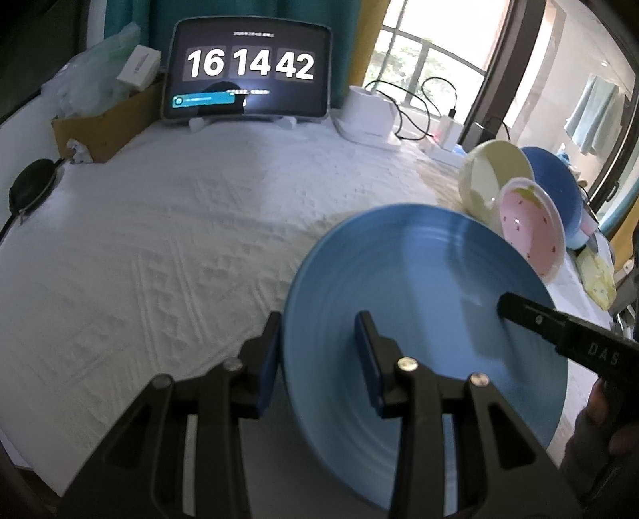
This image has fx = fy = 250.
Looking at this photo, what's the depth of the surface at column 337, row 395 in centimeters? 9.8
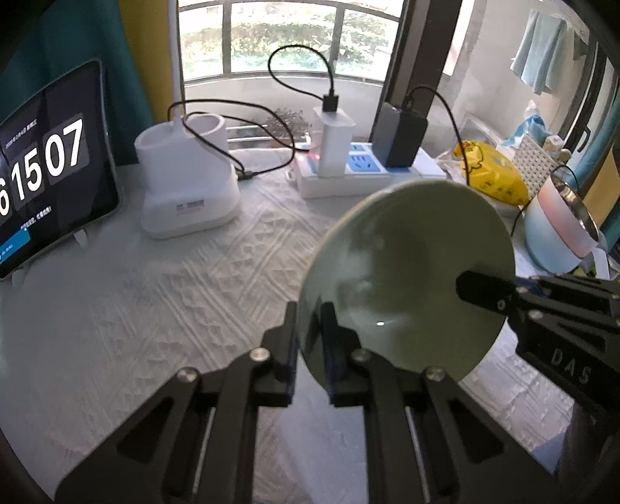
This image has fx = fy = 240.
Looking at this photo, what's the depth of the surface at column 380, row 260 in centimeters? 14.4
